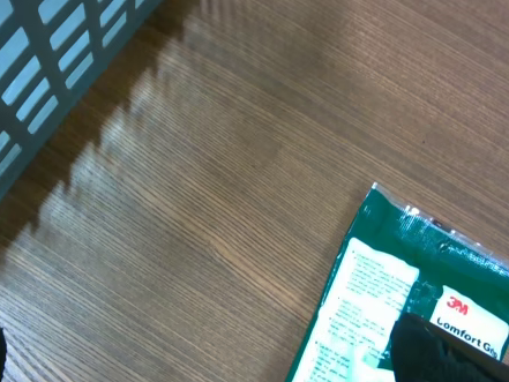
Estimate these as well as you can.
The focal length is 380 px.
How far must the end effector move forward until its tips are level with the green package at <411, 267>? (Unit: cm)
14.7 centimeters
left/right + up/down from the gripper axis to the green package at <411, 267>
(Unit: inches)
5.9 inches to the right and 3.3 inches down
